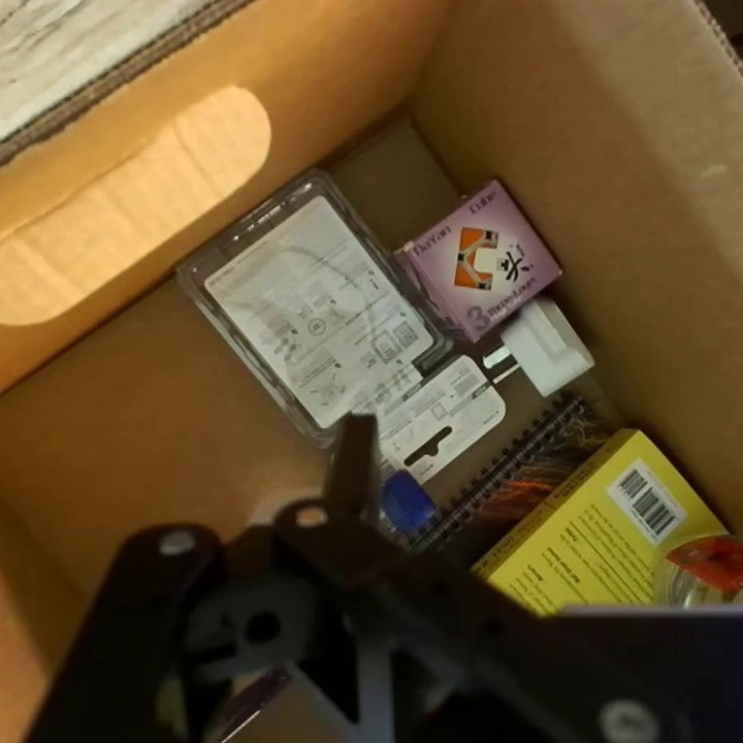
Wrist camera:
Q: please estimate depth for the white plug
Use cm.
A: Roughly 40.3cm.
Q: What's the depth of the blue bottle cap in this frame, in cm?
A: Roughly 39.5cm from the viewpoint.
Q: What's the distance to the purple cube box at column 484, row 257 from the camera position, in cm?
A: I'd estimate 38.9cm.
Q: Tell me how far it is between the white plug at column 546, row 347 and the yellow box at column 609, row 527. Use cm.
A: Around 11.3cm, point to point.
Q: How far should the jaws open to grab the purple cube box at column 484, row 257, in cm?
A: Just about 6.5cm.
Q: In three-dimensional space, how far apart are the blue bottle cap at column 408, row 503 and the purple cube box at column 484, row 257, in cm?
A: Around 13.4cm.
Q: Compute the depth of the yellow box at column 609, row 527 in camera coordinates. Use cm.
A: 43.0cm.
